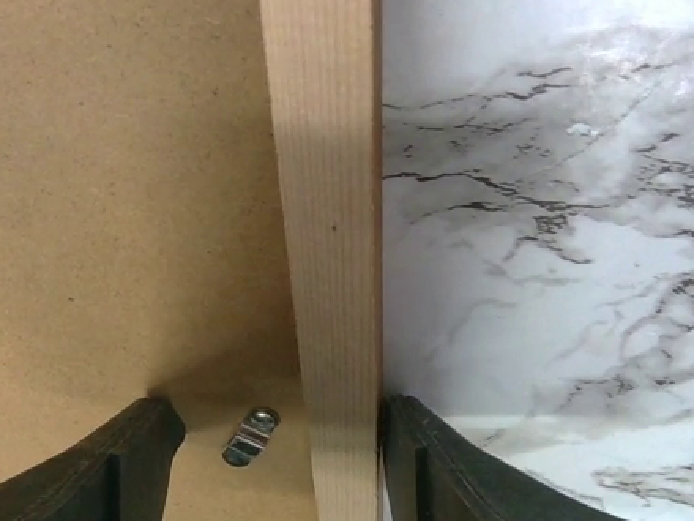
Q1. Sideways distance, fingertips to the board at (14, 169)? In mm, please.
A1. Left 49 mm.

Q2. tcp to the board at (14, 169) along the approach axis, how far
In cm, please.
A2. Approximately 1.9 cm.

